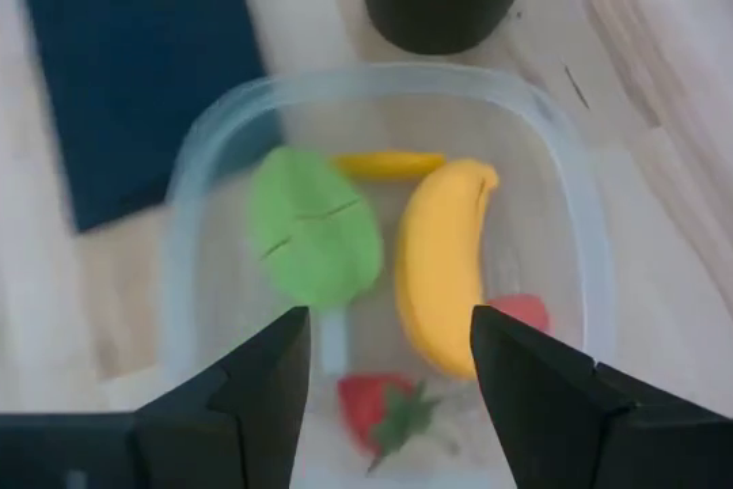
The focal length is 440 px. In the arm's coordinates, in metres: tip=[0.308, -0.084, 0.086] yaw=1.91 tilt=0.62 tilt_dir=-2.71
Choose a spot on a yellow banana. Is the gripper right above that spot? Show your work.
Yellow banana: pixel (444, 265)
Going straight down, the gripper lands at: (388, 341)
Error right in the picture ≈ 0.023 m
Error up in the picture ≈ 0.029 m
Picture right, in the arm's axes = (cos(yaw), sin(yaw)) = (cos(1.91), sin(1.91)) = (-0.333, 0.943)
Picture up, in the arm's axes = (-sin(yaw), cos(yaw)) = (-0.943, -0.333)
Move = error right * picture right + error up * picture up = 0.023 * (-0.333, 0.943) + 0.029 * (-0.943, -0.333) = (-0.035, 0.012) m
New position = tip + move = (0.308, -0.084) + (-0.035, 0.012) = (0.273, -0.072) m
Length of the move = sqrt((-0.035)^2 + 0.012^2) = 0.037 m
Lined up (within 0.02 m)? 0.037 >= 0.02, so no
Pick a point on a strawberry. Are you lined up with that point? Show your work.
Strawberry: pixel (383, 409)
Going straight down, the gripper lands at: (388, 341)
Error right in the picture ≈ -0.003 m
Error up in the picture ≈ -0.027 m
Picture right, in the arm's axes = (cos(yaw), sin(yaw)) = (cos(1.91), sin(1.91)) = (-0.333, 0.943)
Picture up, in the arm's axes = (-sin(yaw), cos(yaw)) = (-0.943, -0.333)
Move = error right * picture right + error up * picture up = -0.003 * (-0.333, 0.943) + (-0.027) * (-0.943, -0.333) = (0.026, 0.006) m
New position = tip + move = (0.308, -0.084) + (0.026, 0.006) = (0.334, -0.078) m
Length of the move = sqrt(0.026^2 + 0.006^2) = 0.027 m
Lined up (within 0.02 m)? 0.027 >= 0.02, so no
